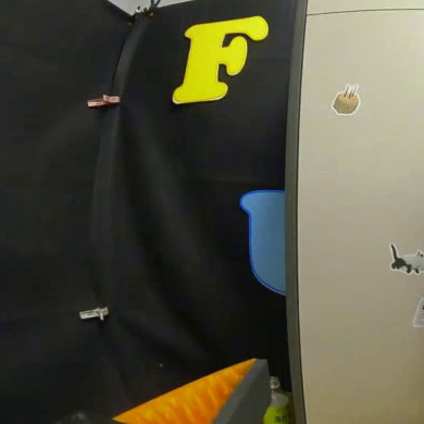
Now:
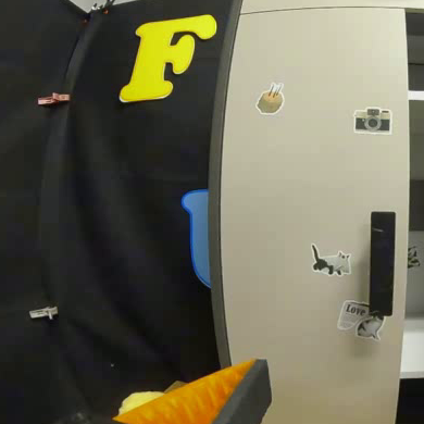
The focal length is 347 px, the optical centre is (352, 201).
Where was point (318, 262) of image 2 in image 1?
[396, 261]
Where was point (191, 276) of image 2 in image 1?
[250, 276]
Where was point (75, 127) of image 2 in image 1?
[127, 129]
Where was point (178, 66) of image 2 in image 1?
[232, 68]
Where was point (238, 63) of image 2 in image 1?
[309, 64]
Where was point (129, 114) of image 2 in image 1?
[184, 116]
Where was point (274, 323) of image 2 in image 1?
[348, 321]
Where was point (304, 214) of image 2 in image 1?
[384, 214]
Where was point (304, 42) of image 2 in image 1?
[376, 44]
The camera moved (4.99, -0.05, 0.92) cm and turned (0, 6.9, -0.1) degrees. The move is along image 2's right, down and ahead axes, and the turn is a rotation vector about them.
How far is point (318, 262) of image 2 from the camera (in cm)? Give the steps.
Match in image 1: (396, 261)
Lens distortion: too large to triangulate
Depth by eye ≈ 46.1 cm
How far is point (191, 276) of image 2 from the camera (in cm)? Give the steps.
Match in image 1: (250, 276)
Lens distortion: too large to triangulate
Depth by eye ≈ 88.5 cm
